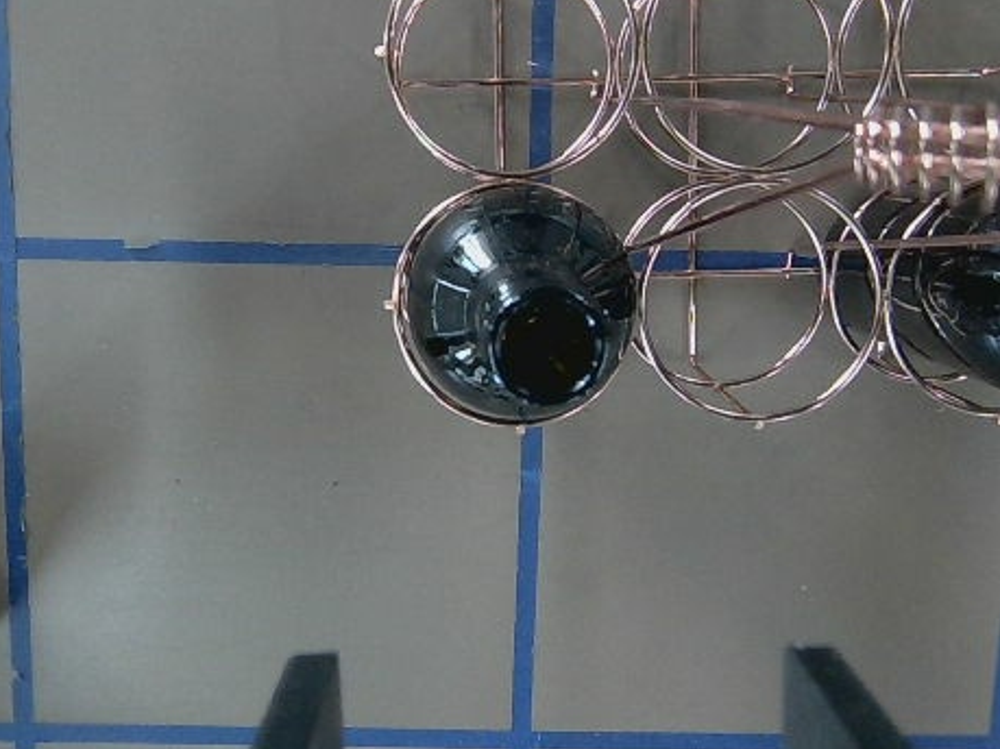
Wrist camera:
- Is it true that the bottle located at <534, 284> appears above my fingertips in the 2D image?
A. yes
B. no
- A
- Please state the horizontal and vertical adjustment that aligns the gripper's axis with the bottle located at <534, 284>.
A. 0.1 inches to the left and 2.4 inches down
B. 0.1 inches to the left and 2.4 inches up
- B
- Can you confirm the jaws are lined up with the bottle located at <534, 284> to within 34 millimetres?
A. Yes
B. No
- B
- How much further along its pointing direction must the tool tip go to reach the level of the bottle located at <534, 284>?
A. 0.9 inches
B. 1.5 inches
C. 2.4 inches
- C
